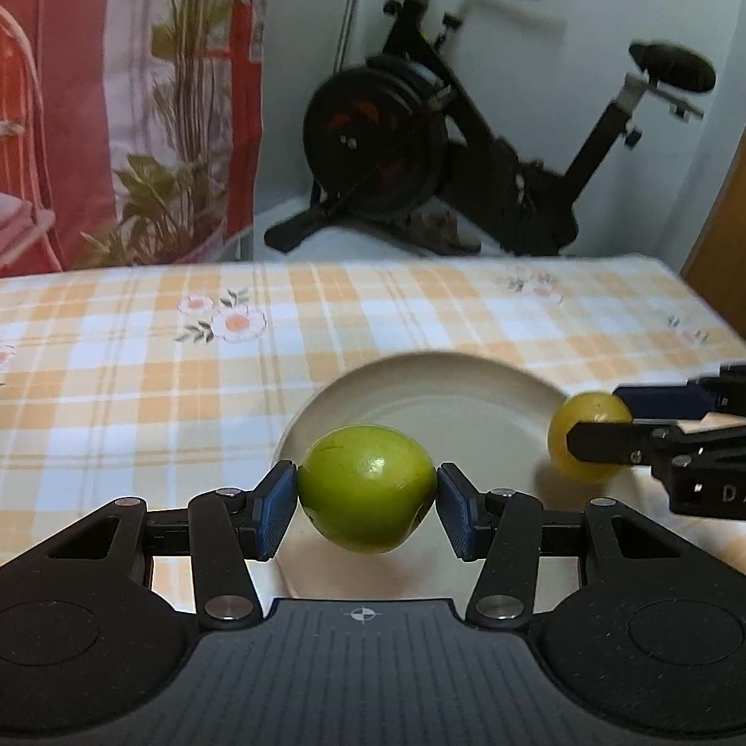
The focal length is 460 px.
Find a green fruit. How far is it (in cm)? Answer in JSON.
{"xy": [365, 480], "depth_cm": 12.9}
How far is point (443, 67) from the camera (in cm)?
98.2
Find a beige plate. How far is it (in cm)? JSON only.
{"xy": [477, 414], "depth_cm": 26.6}
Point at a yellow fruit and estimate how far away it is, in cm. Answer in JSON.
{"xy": [596, 406], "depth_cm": 19.8}
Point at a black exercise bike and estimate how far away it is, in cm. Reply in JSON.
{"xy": [381, 150], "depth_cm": 117.7}
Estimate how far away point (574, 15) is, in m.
0.905
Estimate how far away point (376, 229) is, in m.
1.411
